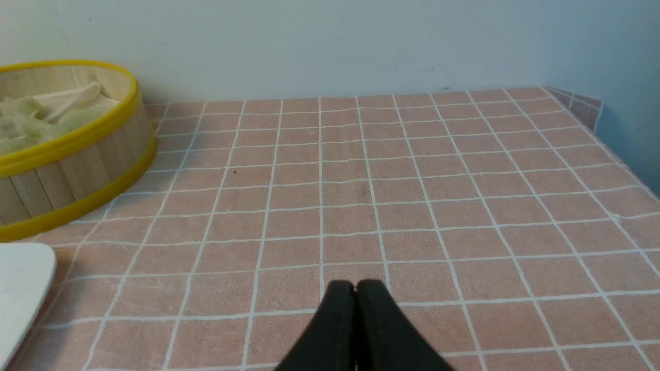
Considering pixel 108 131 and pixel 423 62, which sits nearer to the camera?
pixel 108 131

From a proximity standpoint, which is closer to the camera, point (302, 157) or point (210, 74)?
point (302, 157)

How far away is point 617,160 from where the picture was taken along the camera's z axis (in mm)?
449

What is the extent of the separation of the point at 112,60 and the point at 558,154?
529 millimetres

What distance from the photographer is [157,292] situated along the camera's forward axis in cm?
33.0

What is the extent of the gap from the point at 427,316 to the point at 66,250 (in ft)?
0.929

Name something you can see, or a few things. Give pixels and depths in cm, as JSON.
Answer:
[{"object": "basket", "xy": [66, 169], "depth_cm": 39.1}]

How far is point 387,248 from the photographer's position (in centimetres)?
35.8

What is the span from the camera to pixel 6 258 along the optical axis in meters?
0.345

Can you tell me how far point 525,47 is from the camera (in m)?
0.574

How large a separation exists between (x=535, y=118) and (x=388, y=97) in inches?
6.99

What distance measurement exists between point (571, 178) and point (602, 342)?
188 millimetres

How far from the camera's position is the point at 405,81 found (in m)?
0.599

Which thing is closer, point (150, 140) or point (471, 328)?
point (471, 328)

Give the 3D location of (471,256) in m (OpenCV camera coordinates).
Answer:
(0.098, 0.047, 0.348)

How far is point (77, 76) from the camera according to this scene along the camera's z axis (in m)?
0.555

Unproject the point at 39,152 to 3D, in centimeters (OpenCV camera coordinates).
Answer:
(-23.8, -3.3, 37.3)

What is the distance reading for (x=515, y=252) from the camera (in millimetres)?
350
